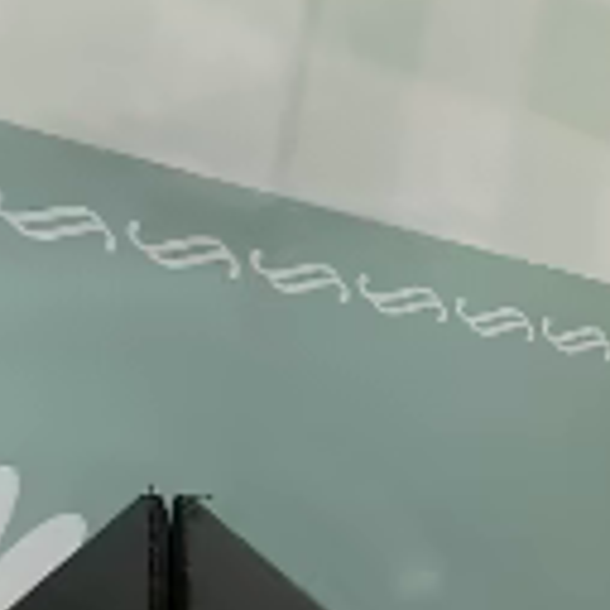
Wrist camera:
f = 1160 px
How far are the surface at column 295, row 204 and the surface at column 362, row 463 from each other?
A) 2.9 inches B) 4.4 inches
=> A
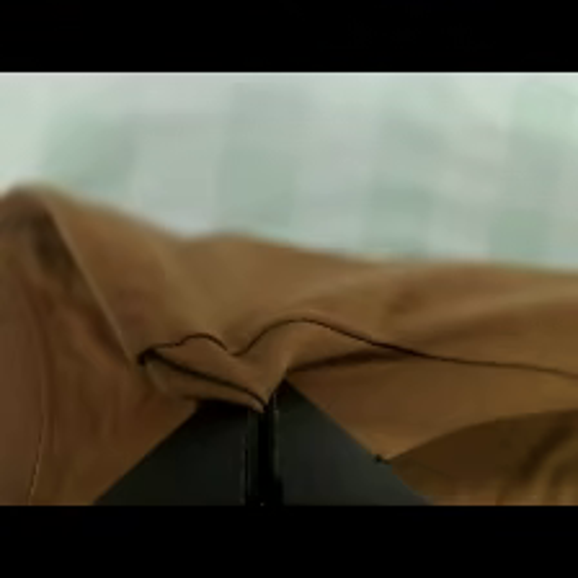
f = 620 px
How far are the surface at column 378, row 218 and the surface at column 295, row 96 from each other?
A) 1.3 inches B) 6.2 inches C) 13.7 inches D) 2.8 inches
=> D
